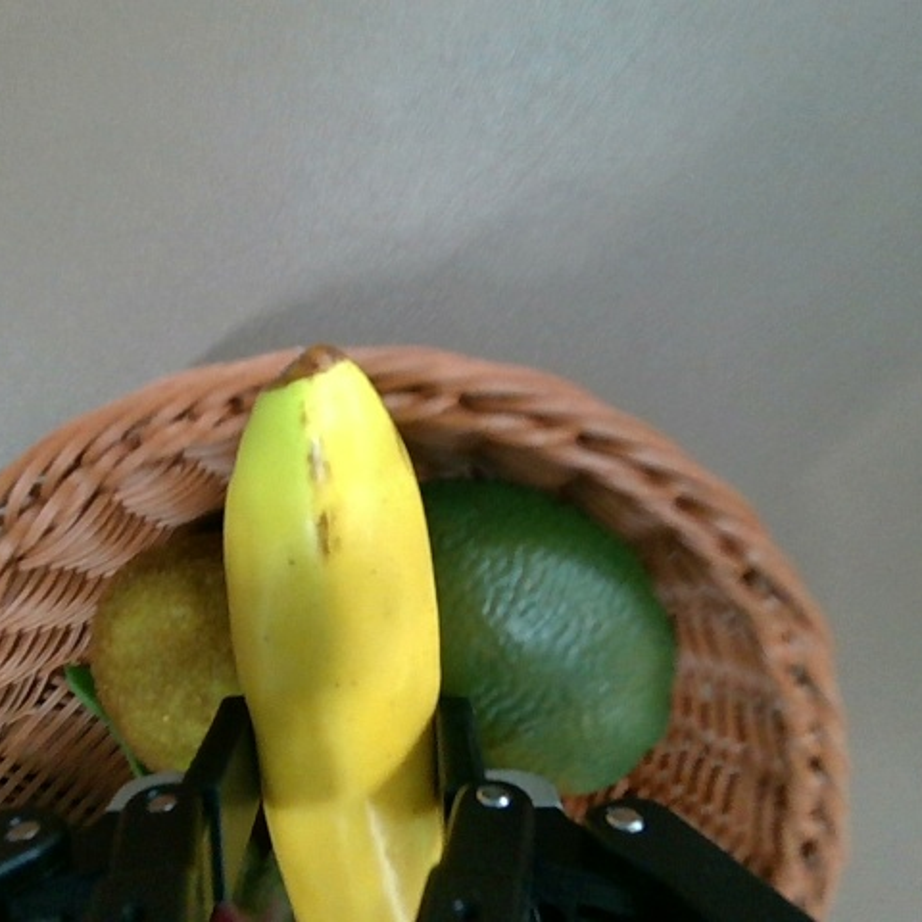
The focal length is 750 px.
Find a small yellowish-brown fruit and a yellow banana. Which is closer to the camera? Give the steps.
Small yellowish-brown fruit: pixel (162, 663), depth ~ 16.7 cm
Yellow banana: pixel (335, 598), depth ~ 12.0 cm
Compare the depths: 12.0 < 16.7
Answer: yellow banana
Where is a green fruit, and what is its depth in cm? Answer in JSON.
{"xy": [554, 623], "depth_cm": 15.5}
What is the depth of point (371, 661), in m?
0.125
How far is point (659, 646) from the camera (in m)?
0.165
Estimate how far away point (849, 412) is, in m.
0.235
